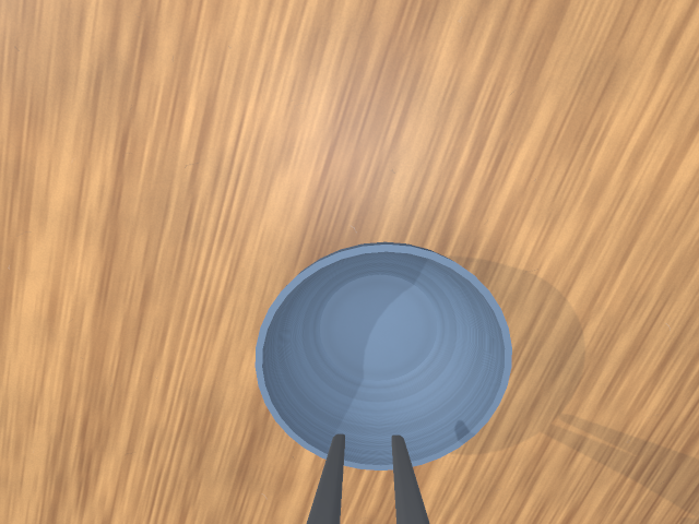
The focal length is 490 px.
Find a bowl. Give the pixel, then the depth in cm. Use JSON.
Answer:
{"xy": [383, 355], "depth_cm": 24.1}

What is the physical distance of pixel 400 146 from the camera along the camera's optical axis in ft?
0.697

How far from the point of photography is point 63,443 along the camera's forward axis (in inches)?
10.36

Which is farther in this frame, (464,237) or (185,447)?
(185,447)

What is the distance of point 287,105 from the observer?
8.15 inches

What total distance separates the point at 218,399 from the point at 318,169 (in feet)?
0.429

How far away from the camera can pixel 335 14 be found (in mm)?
196

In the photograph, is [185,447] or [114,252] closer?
[114,252]

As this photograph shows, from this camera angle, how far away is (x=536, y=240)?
0.226 meters

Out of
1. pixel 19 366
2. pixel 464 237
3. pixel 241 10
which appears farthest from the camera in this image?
pixel 19 366

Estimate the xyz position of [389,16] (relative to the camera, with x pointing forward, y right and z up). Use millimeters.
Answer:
(196, 16, 99)

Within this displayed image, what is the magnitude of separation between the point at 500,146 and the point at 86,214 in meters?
0.189

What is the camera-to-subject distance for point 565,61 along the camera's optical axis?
0.661ft

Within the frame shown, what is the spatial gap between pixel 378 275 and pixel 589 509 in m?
0.190

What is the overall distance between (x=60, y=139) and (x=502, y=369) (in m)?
0.215

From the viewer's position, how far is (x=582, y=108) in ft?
0.681

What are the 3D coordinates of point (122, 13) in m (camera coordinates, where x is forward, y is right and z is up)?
(0.196, -0.091, 0.100)

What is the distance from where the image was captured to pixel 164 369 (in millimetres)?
248
